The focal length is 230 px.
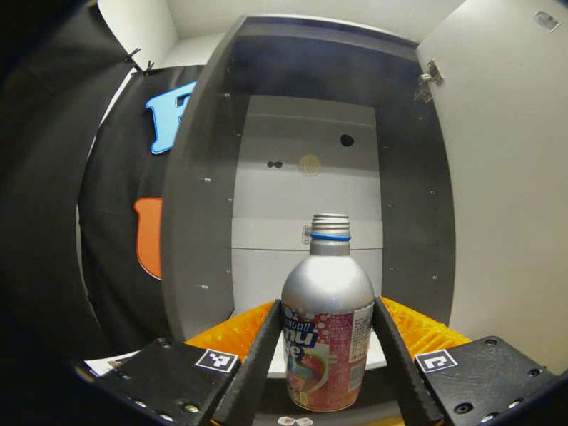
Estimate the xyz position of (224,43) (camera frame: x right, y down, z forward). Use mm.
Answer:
(-111, -280, 244)

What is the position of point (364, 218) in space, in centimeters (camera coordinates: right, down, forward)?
(18.3, 1.6, 49.4)

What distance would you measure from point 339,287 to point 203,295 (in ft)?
0.759

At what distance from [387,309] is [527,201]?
194mm

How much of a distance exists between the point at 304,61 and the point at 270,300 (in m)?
0.569

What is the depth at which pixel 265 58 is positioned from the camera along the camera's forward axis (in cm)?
35.2

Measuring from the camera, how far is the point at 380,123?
503mm

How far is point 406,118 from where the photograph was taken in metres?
0.369

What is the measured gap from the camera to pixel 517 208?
5.54 inches

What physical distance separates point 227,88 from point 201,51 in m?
1.216

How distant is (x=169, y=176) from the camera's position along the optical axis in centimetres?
21.3

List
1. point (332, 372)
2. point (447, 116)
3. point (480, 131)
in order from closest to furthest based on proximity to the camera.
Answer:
point (332, 372) → point (480, 131) → point (447, 116)

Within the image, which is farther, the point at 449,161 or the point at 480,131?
the point at 449,161

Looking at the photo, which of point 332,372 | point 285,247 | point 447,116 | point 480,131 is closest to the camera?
point 332,372

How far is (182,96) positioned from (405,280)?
1020 millimetres

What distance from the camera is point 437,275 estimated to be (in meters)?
0.277

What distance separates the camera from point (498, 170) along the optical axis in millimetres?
166

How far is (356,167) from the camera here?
51.6 cm

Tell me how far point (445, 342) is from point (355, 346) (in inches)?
2.11

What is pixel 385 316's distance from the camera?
0.105m

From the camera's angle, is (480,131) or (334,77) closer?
(480,131)

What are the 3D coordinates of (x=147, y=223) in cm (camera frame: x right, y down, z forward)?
(-43.7, 4.4, 62.9)

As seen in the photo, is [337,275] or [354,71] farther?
[354,71]
